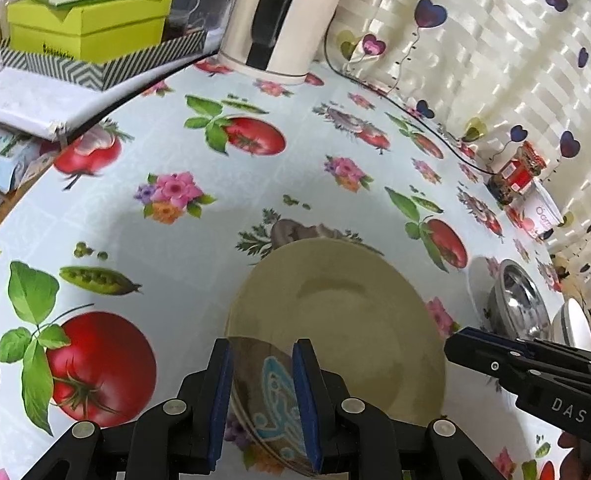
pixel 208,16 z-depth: 47 centimetres
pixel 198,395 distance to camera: 8 centimetres
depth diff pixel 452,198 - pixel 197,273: 21 centimetres
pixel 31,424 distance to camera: 9 centimetres
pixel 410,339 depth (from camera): 18 centimetres
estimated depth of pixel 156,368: 14 centimetres
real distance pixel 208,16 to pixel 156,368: 62 centimetres
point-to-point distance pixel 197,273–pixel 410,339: 15 centimetres
